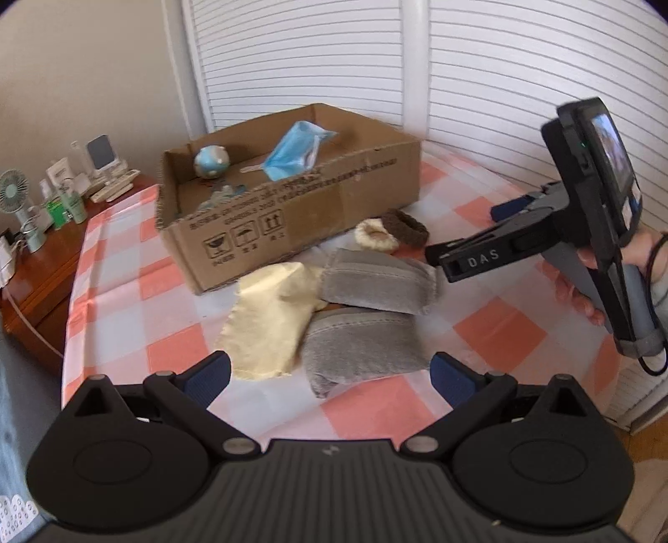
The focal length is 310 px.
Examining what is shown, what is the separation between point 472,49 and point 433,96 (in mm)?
116

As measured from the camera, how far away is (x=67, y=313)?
0.44 meters

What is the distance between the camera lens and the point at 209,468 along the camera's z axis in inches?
1.99

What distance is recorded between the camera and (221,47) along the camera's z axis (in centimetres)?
66.6

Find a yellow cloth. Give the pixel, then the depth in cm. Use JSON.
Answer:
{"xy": [266, 329], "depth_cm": 21.9}

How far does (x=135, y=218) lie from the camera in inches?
14.82

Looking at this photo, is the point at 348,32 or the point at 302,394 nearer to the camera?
the point at 302,394

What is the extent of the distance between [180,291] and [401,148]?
0.799 ft

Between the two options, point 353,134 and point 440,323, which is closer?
point 440,323

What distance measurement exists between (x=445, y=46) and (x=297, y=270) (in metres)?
0.43

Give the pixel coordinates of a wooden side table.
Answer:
(37,267)

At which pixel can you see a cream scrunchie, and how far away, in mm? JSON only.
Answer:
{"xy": [373, 235], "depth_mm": 286}

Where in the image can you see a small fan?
(15, 195)

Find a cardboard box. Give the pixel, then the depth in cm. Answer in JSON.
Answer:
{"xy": [300, 208], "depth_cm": 25.5}

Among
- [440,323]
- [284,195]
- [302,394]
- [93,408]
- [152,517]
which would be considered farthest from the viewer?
[284,195]

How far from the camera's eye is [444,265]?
0.648 ft

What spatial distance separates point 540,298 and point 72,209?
0.81 meters

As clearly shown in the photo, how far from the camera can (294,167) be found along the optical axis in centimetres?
33.3

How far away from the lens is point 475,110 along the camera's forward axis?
41.3 centimetres

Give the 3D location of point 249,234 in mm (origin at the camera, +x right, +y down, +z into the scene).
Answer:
(-66, -35, 246)

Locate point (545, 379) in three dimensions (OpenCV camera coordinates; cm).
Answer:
(14.9, 7.0, 17.0)

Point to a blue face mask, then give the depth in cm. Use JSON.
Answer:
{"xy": [297, 150], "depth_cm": 31.7}

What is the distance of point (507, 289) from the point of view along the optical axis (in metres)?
0.23
